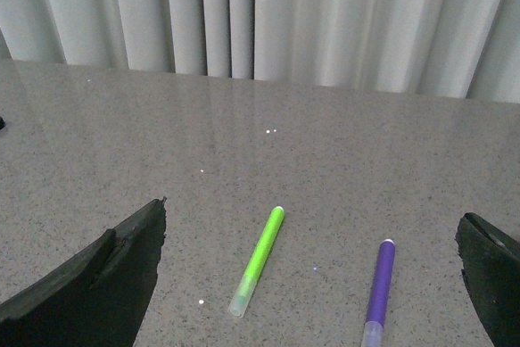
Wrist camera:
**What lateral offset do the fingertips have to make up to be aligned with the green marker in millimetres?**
Left by 33 mm.

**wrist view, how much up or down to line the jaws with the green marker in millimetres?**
Down by 214 mm.

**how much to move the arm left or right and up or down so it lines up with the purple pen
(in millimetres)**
Right by 95 mm, down by 216 mm.

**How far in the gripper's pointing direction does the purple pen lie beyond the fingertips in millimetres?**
157 mm.

